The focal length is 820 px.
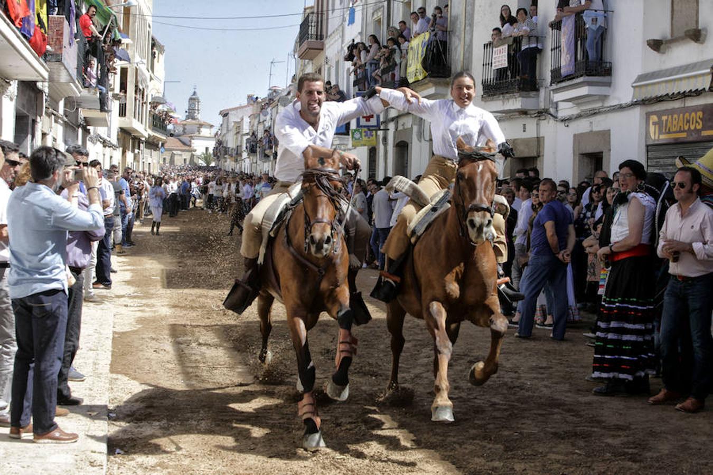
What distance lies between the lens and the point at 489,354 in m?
6.11

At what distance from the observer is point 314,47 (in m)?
42.9

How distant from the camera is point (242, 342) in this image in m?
9.80

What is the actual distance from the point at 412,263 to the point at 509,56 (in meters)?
14.0

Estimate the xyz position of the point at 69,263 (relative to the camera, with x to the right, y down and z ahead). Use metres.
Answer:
(-2.31, 0.21, 6.58)

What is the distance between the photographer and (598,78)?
1589 cm

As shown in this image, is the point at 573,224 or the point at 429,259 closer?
the point at 429,259

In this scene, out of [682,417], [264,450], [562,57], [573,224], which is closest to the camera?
[264,450]

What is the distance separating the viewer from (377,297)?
7.02 metres

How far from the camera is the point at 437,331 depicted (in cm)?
598

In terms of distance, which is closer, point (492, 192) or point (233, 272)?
point (492, 192)

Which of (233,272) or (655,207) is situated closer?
(655,207)

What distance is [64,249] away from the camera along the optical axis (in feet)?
18.0

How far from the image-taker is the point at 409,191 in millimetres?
6898

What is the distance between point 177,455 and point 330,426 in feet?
4.23

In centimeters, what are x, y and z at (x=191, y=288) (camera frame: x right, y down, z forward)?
(-294, 91, 1460)

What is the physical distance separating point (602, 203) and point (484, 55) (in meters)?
10.8

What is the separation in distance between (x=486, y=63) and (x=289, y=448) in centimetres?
1704

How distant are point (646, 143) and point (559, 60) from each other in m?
3.52

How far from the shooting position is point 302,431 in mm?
6078

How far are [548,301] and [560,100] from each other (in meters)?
7.21

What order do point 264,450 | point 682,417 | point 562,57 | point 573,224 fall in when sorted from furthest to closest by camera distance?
point 562,57, point 573,224, point 682,417, point 264,450

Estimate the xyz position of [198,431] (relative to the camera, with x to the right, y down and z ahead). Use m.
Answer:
(-1.16, 1.44, 6.05)
